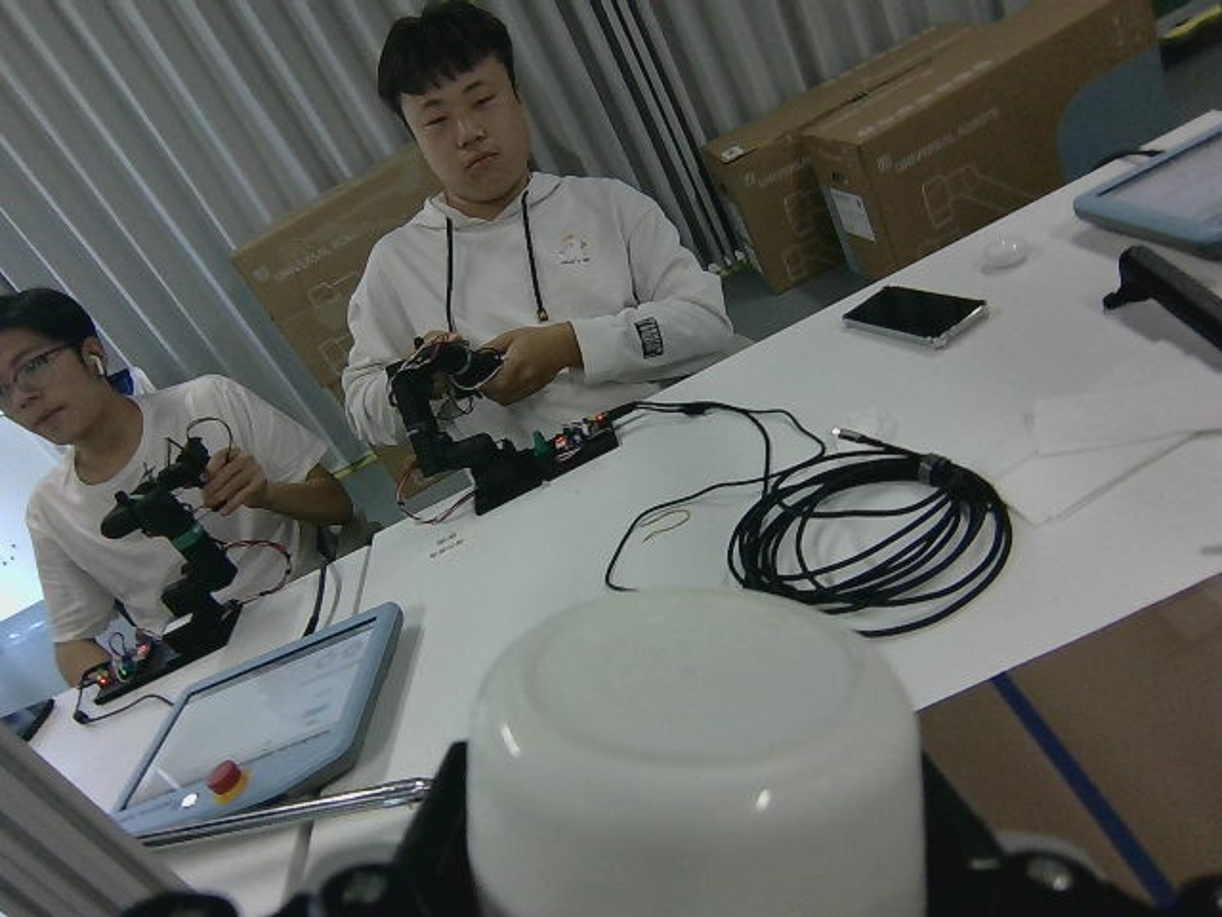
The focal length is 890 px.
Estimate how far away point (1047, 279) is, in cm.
94.4
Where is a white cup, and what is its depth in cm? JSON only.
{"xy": [690, 753], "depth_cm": 10.5}
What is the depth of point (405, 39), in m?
1.22
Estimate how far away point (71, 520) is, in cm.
140.0
